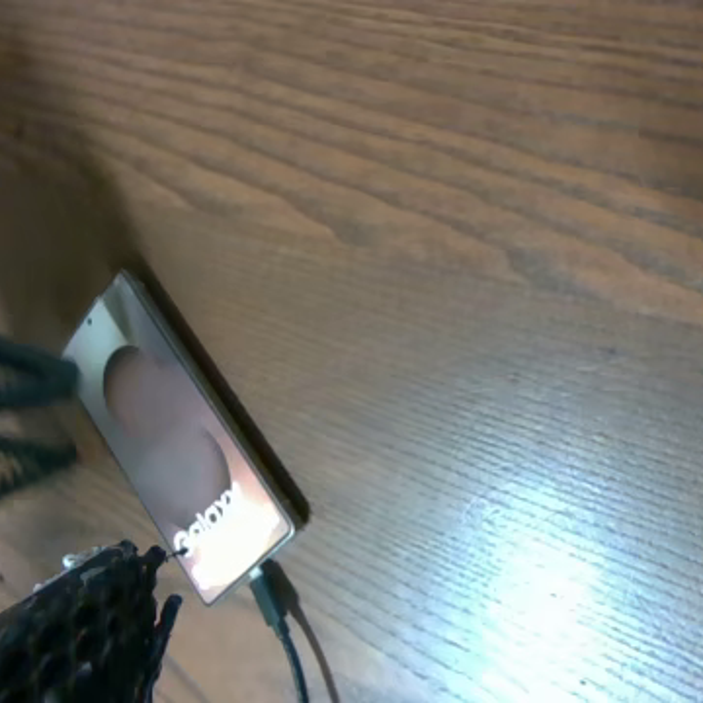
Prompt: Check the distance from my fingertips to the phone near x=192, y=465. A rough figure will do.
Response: Around 0.25 metres, I'd say.

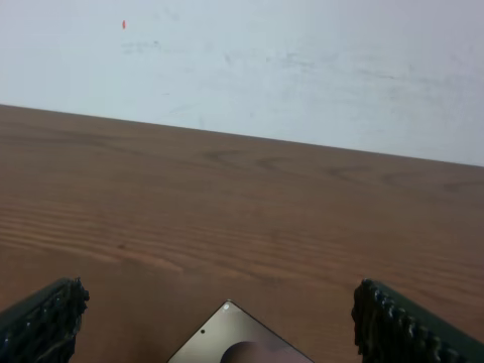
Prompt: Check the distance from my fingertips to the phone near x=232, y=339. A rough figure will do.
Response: Around 0.18 metres, I'd say.

